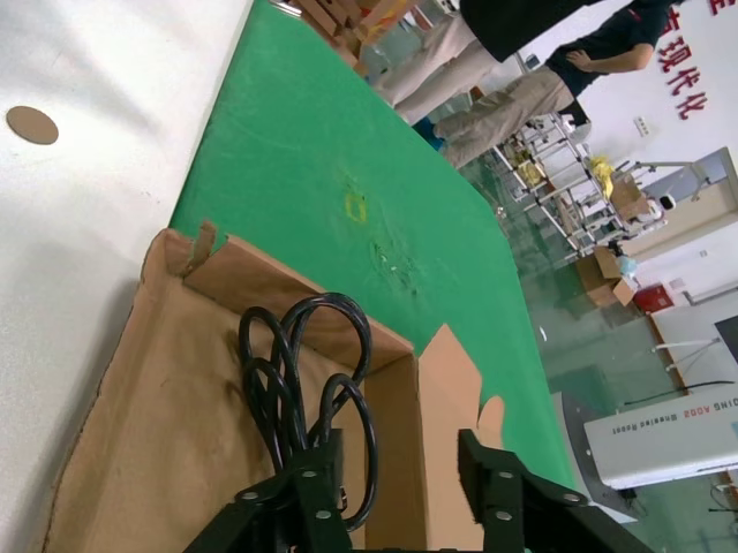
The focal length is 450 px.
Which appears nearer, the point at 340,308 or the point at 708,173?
the point at 340,308

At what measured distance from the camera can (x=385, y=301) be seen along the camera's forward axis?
457mm

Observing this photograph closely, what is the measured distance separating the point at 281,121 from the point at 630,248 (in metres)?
6.565

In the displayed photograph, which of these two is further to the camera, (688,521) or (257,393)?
(688,521)

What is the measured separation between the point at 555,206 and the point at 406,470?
4948 mm

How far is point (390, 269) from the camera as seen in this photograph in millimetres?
491

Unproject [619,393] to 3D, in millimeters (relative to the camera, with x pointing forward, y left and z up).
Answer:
(4011, -2222, -1024)

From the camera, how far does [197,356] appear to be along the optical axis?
0.269m

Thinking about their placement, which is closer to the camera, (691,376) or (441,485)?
(441,485)

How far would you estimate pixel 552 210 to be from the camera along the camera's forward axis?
15.780ft

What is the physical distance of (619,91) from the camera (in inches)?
185.96

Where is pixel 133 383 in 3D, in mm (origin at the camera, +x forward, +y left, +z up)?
(227, 121, -53)

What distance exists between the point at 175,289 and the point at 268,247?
0.100 meters

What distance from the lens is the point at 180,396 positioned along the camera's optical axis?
0.249m

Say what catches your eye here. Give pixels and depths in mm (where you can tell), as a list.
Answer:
- box floor (140, 403): 231 mm
- cord (301, 369)

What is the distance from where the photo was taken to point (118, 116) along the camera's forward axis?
1.035 feet

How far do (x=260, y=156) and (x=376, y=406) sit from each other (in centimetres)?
24.2

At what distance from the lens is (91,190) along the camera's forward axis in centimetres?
27.4
